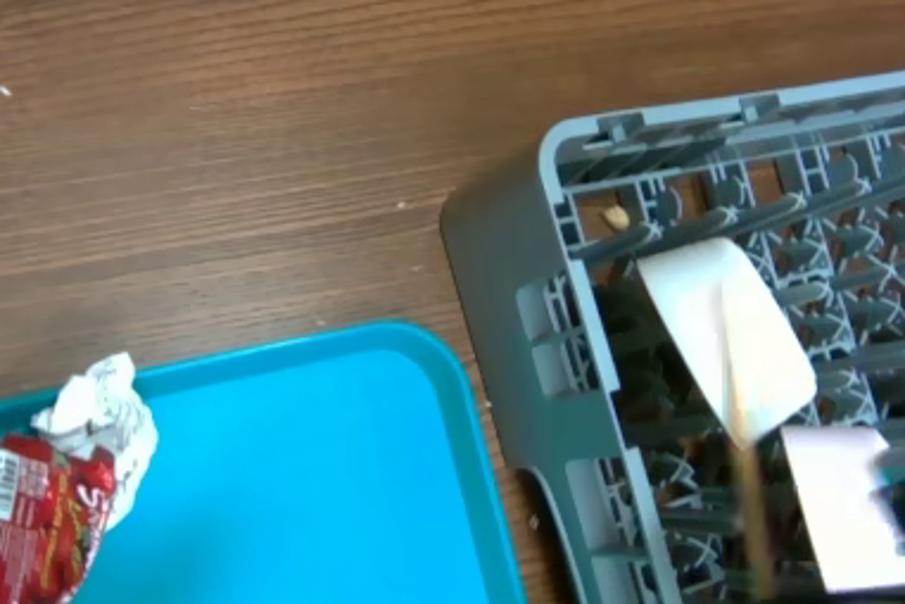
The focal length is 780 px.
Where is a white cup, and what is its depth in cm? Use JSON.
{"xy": [723, 322], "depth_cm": 39.4}
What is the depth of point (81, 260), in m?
0.410
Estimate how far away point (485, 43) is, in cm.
50.8
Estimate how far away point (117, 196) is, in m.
0.421
